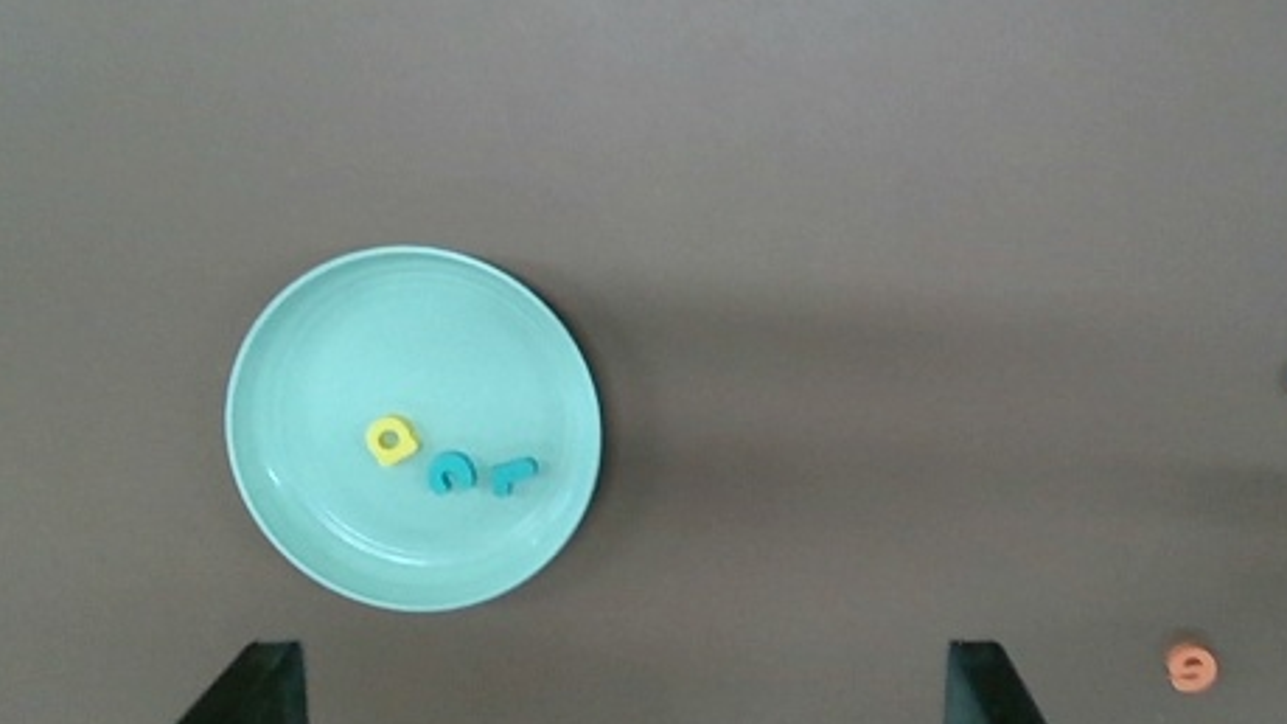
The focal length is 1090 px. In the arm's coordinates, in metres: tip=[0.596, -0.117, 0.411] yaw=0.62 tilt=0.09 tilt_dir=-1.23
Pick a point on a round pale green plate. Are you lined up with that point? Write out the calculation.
Round pale green plate: at (413, 332)
Where the gripper would land: (698, 236)
Error right in the image ≈ -0.154 m
Error up in the image ≈ -0.049 m
Image right, in the arm's axes = (cos(yaw), sin(yaw)) = (cos(0.62), sin(0.62)) = (0.814, 0.581)
Image up, in the arm's axes = (-sin(yaw), cos(yaw)) = (-0.581, 0.814)
Move = error right * image right + error up * image up = -0.154 * (0.814, 0.581) + (-0.049) * (-0.581, 0.814) = (-0.097, -0.129) m
Goal = tip + move = (0.596, -0.117) + (-0.097, -0.129) = (0.499, -0.246) m
Length of the move = sqrt((-0.097)^2 + (-0.129)^2) = 0.161 m
Lined up (within 0.02 m)? 0.161 >= 0.02, so no
